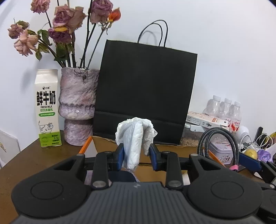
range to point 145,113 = 0.340 m
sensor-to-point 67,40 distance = 0.233 m
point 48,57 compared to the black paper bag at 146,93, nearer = the black paper bag at 146,93
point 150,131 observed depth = 0.135 m
